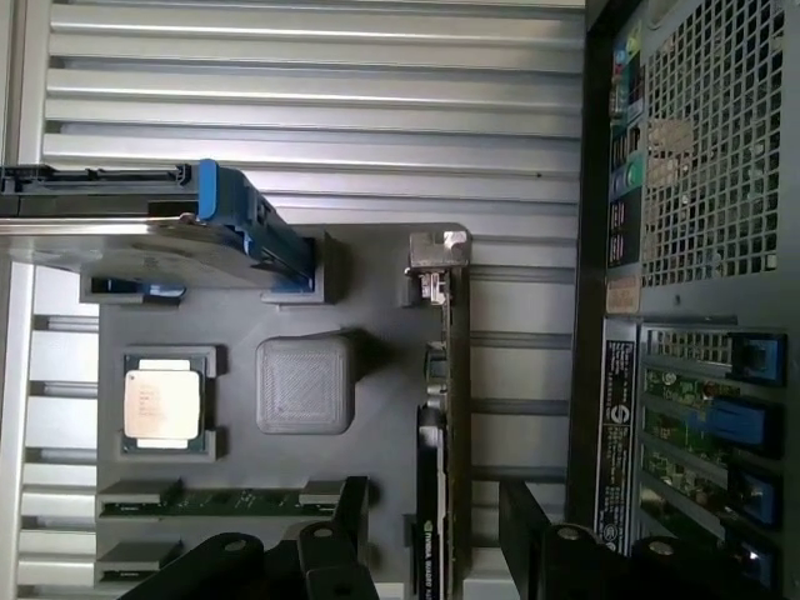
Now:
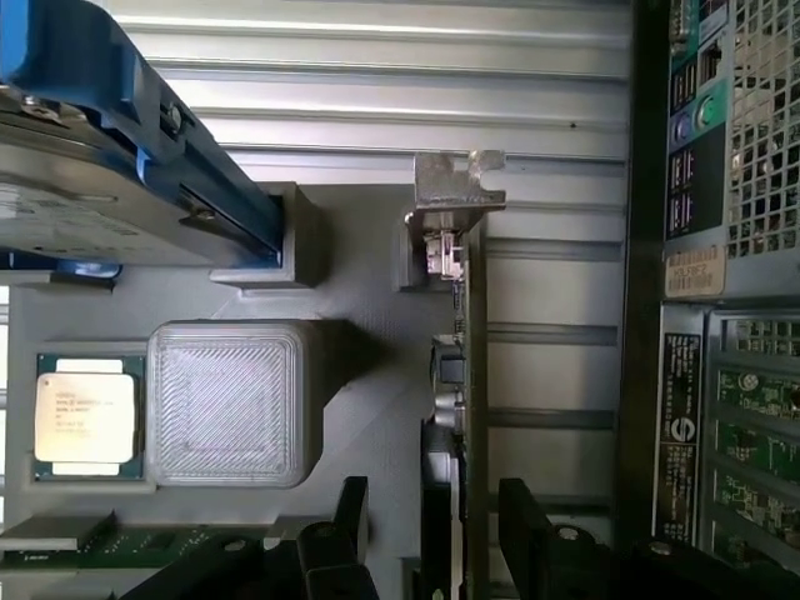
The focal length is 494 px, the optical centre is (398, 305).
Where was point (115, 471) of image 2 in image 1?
[185, 446]
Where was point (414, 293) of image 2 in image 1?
[413, 308]
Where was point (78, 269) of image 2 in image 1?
[152, 290]
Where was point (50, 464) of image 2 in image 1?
[135, 440]
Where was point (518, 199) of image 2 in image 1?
[494, 234]
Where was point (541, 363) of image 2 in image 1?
[513, 363]
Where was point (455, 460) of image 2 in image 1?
[440, 431]
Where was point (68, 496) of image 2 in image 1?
[147, 465]
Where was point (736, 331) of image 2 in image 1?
[658, 339]
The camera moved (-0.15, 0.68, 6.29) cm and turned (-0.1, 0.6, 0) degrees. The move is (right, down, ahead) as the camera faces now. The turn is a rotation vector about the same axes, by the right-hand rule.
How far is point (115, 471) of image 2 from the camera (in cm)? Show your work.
In image 1: (185, 446)
Lens distortion: small
Corrected for the turn = (185, 446) rotated by (0.1, -0.6, 0) degrees = (179, 446)
Disparity in x = 179 - 115 = 64 px
Pixels from centre = 179 - 398 = -219 px
Depth = (focal length × move right - pixels from centre × move ahead) / disparity = (494 × (-0.15) - (-219) × 6.29) / 64 = (-74.1 - (-1377.51)) / 64 = 1303.41 / 64 = 20.4 cm
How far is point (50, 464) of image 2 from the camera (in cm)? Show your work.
In image 1: (135, 440)
Lens distortion: small
Corrected for the turn = (135, 440) rotated by (0.1, -0.6, 0) degrees = (128, 440)
Disparity in x = 128 - 50 = 78 px
Pixels from centre = 128 - 398 = -270 px
Depth = (focal length × move right - pixels from centre × move ahead) / disparity = (494 × (-0.15) - (-270) × 6.29) / 78 = (-74.1 - (-1698.3)) / 78 = 1624.2 / 78 = 20.8 cm
